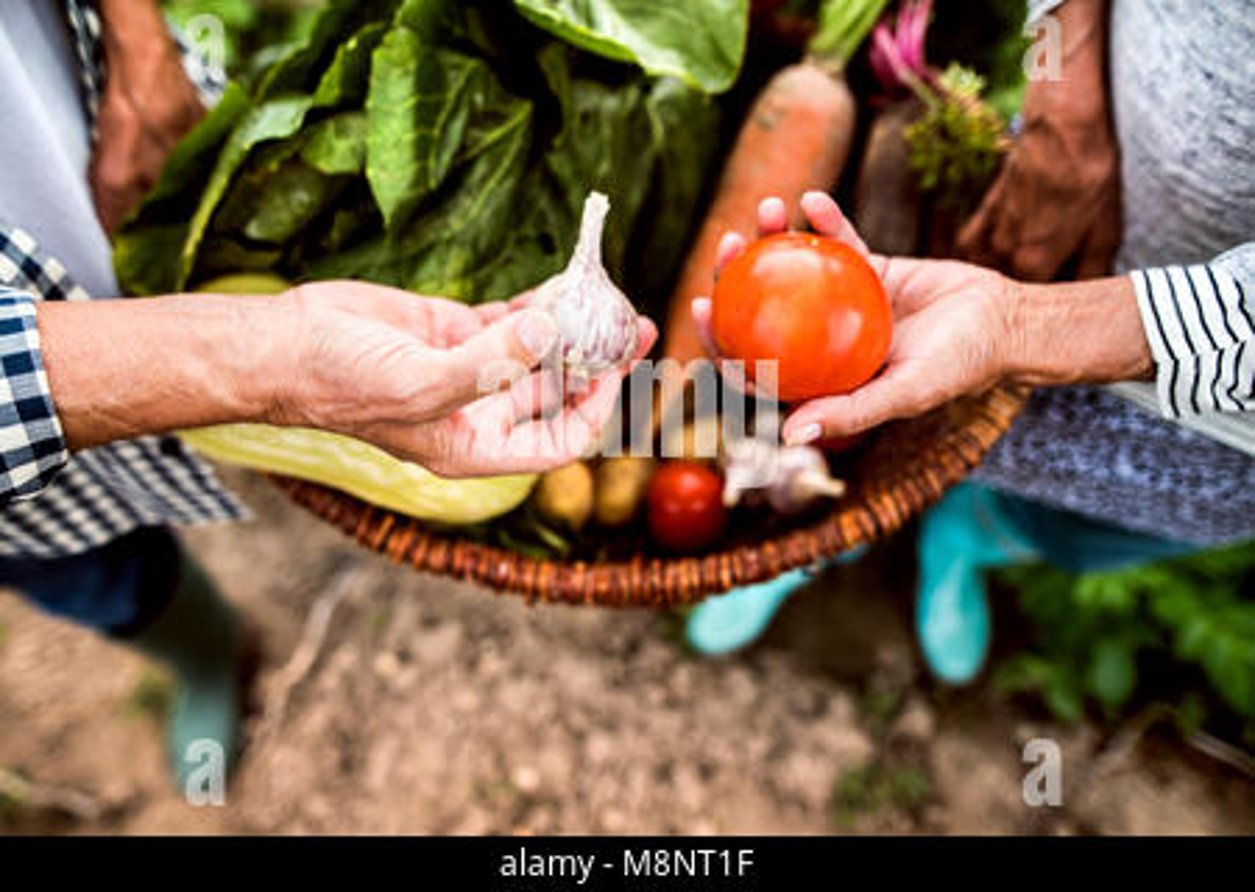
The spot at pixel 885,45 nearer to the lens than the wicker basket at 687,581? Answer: Nope.
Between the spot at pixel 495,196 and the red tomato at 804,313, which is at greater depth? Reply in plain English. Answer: The spot at pixel 495,196 is more distant.
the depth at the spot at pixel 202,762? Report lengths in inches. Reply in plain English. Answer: Close to 32.3 in.
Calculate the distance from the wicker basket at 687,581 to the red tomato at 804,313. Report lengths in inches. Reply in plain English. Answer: Just about 6.5 in.
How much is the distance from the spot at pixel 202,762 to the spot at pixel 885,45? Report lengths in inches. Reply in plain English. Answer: They're about 28.1 in apart.
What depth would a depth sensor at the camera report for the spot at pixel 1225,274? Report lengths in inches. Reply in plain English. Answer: That's 19.9 in.
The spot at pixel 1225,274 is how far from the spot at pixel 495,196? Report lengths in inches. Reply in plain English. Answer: Best guess: 15.1 in.
